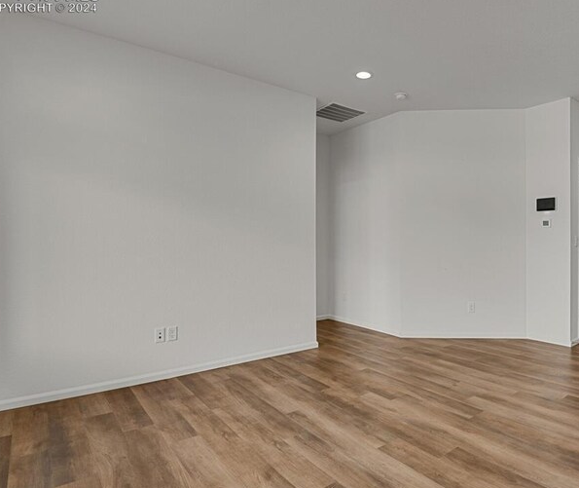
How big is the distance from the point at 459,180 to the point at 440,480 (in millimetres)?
3576

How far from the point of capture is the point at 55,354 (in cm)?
265

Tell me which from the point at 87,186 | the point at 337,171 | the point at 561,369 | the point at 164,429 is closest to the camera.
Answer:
the point at 164,429

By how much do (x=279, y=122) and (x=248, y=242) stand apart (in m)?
1.28

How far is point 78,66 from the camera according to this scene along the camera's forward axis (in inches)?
109

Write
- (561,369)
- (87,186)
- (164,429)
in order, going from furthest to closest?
(561,369)
(87,186)
(164,429)

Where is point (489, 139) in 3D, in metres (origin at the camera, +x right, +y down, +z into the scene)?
(2.42, -1.26, 4.48)

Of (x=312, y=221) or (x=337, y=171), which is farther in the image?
(x=337, y=171)

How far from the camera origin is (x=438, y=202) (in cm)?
452

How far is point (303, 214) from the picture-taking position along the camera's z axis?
13.1 ft

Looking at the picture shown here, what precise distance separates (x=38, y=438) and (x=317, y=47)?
3.30m

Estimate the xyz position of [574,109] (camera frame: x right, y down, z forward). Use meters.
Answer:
(3.17, -1.50, 4.13)

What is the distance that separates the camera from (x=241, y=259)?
353 cm

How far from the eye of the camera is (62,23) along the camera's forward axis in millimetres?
2686

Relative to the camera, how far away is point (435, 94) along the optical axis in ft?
13.2

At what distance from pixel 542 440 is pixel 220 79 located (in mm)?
3595

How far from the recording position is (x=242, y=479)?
1786 millimetres

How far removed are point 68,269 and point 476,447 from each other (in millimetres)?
2869

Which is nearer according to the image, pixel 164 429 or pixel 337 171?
pixel 164 429

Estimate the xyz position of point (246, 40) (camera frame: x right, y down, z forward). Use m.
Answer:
(-0.34, -1.59, 2.90)

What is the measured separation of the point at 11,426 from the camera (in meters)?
2.28

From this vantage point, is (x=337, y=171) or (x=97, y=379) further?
(x=337, y=171)

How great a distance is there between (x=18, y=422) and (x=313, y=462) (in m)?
1.87
